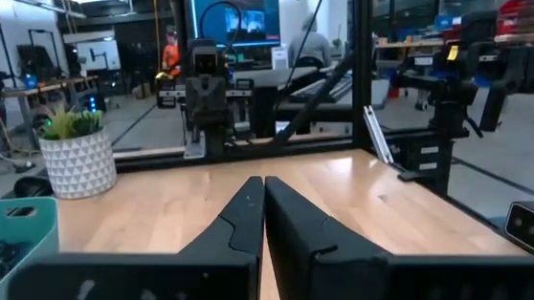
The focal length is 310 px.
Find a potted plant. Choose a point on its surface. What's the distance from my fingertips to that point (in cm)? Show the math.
Where the fingertips would meet: pixel (262, 195), depth ~ 11.0 cm
Potted plant: pixel (74, 139), depth ~ 59.0 cm
Forward = object depth - fingertip depth = 59.0 - 11.0 = 48.0 cm
Right of the fingertips ~ -31.4 cm
Down from the fingertips ~ -2.2 cm
Total distance = sqrt(forward**2 + right**2 + down**2) = sqrt(48.0**2 + (-31.4)**2 + (-2.2)**2) = 57.4 cm
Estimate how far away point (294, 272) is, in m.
0.07
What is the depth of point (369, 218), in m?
0.46
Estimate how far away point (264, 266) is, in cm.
37.6
